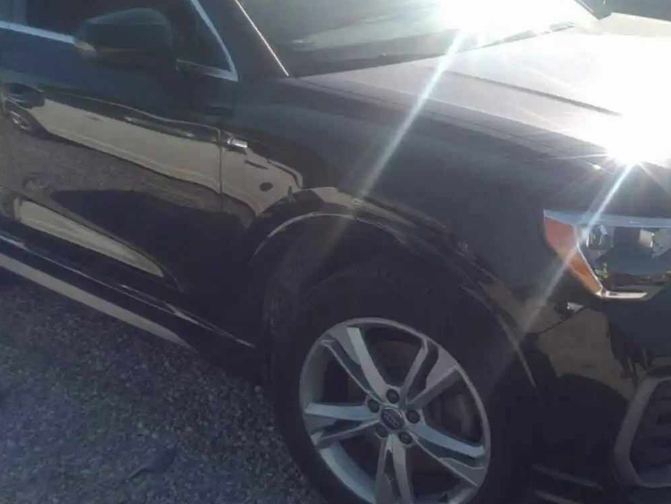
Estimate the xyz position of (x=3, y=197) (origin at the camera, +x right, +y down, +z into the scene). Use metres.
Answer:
(-1.23, -0.20, 3.76)

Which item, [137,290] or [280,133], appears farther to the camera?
[137,290]

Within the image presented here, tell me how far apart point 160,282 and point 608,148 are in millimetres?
1551

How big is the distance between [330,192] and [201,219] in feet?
1.75

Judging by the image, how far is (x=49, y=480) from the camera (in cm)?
319

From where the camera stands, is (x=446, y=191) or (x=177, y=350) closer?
(x=446, y=191)

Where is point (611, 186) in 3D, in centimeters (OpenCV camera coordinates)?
(63, -15, 216)

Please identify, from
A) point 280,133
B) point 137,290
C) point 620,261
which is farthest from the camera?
point 137,290

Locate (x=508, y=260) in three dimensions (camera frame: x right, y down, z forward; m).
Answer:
(0.40, 0.02, 2.21)

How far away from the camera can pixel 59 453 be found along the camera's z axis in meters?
3.34

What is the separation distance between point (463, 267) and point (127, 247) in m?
1.37

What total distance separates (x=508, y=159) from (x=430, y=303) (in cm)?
40

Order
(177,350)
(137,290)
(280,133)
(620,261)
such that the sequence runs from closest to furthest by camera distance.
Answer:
(620,261), (280,133), (137,290), (177,350)

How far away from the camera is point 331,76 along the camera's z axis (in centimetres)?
277

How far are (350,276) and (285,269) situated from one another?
0.94ft

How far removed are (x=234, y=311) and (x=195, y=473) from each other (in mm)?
600

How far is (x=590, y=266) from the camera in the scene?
214cm

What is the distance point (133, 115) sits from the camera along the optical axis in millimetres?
3044

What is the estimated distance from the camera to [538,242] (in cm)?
218

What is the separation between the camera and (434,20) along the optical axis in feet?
10.5

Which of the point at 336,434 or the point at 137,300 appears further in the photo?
the point at 137,300

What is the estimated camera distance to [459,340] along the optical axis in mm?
2324

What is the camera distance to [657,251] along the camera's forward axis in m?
2.11
